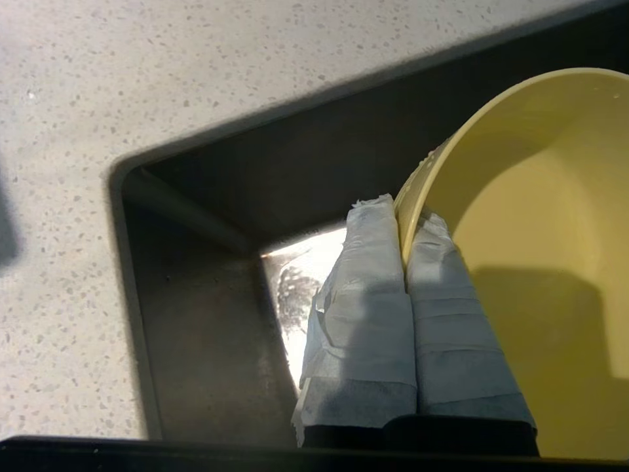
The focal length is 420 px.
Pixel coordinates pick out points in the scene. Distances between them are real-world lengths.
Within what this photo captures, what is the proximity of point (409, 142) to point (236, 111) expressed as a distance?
14.0 cm

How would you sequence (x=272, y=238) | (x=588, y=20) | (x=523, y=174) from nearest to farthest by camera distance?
(x=523, y=174)
(x=588, y=20)
(x=272, y=238)

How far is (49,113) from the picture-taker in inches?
11.51

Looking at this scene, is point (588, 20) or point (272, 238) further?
point (272, 238)

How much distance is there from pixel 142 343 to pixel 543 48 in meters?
0.309

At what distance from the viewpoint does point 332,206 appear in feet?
1.354

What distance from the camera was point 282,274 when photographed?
455 millimetres

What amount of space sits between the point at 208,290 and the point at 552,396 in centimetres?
25.8

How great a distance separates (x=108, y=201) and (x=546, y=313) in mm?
253

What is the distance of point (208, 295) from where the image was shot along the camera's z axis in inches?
13.55

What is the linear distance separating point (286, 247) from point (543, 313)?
313 millimetres

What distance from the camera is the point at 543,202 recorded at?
0.565 ft

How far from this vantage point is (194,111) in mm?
275

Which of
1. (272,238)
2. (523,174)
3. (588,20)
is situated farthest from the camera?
(272,238)

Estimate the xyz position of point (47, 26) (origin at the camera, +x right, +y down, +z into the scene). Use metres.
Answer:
(-0.183, -0.145, 0.309)

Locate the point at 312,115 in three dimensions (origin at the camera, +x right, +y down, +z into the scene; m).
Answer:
(-0.001, -0.078, 0.273)

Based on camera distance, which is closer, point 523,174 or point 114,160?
point 523,174

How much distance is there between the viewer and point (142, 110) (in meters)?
0.281

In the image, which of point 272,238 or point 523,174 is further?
point 272,238

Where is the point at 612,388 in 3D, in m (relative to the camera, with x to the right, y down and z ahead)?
(0.121, 0.062, 0.158)

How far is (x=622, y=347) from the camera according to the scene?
0.535ft

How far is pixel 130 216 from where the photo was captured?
0.283 metres

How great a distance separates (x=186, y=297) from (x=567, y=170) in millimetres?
255
